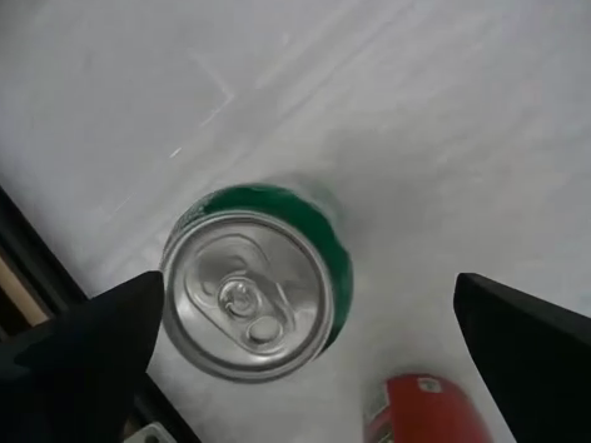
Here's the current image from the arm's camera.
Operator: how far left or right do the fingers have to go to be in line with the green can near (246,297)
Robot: left 1.4 centimetres
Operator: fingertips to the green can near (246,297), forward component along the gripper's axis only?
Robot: roughly 0.8 centimetres
